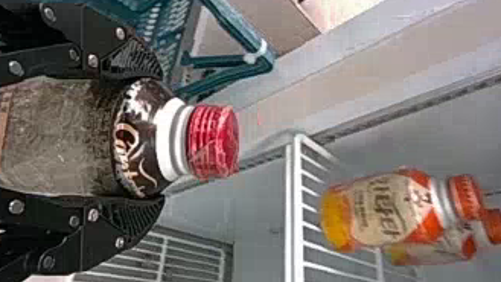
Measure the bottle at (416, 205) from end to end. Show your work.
True size ~ 12.8 cm
Endpoints: (322, 216), (481, 198)
Size in pixels = sqrt((481 - 322)**2 + (216 - 198)**2) = 160 px
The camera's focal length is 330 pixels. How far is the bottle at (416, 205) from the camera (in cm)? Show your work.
Distance from the camera = focal length * true size / size in pixels = 330 * 12.8 / 160 = 26.4 cm
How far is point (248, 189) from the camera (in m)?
0.484
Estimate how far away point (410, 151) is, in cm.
37.3
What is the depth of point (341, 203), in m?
0.298
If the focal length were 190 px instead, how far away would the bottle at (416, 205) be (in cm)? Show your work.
Distance from the camera = focal length * true size / size in pixels = 190 * 12.8 / 160 = 15.2 cm
